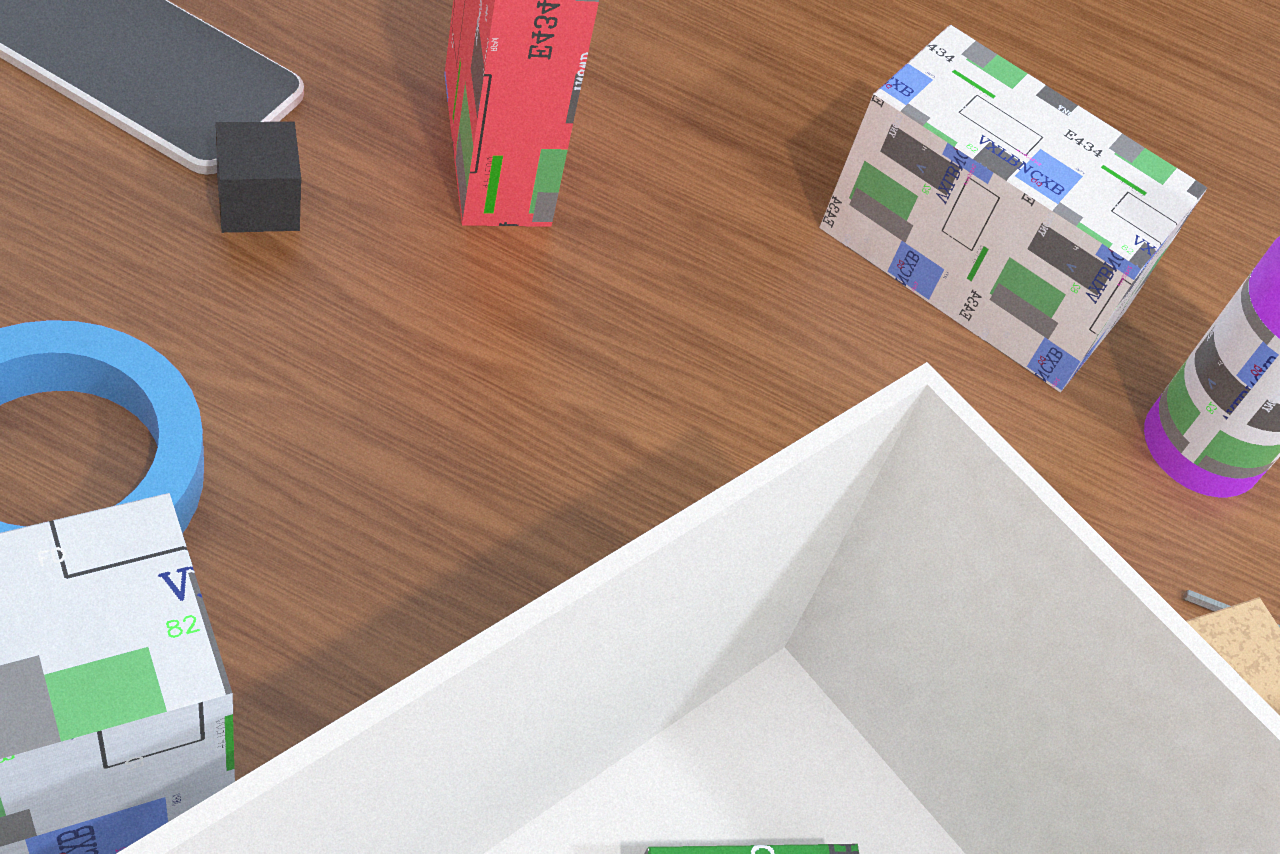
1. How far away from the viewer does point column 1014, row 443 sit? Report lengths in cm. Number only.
70.9
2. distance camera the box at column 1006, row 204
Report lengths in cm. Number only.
68.5
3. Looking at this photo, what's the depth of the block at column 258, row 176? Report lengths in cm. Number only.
67.4
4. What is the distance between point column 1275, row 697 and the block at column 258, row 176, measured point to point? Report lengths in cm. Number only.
43.5
